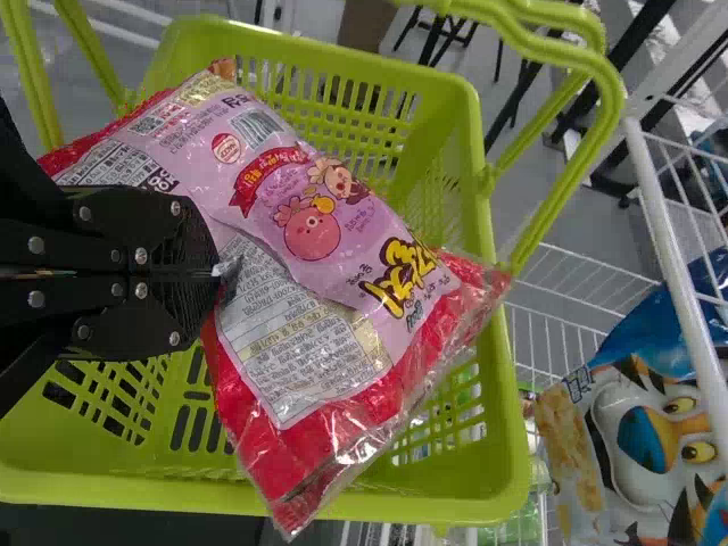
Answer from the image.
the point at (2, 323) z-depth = 8.7 centimetres
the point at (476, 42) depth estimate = 238.4 centimetres
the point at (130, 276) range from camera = 12.7 centimetres
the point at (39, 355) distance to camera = 10.2 centimetres
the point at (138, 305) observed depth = 13.0 centimetres
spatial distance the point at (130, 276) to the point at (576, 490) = 44.9 centimetres
